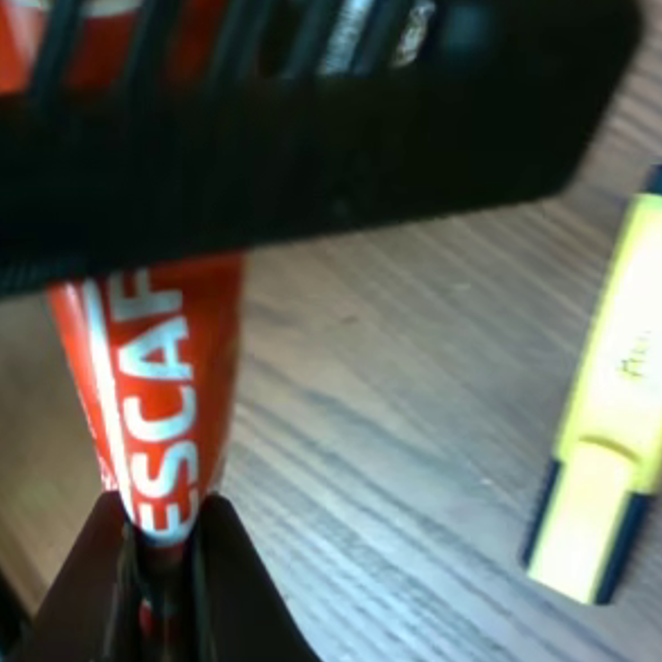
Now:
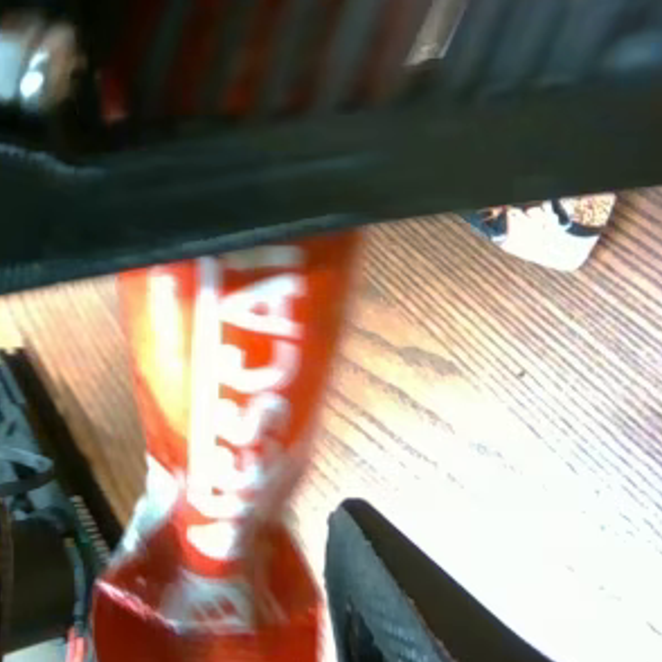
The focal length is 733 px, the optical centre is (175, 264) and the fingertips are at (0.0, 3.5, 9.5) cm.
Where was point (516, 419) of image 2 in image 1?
[345, 364]
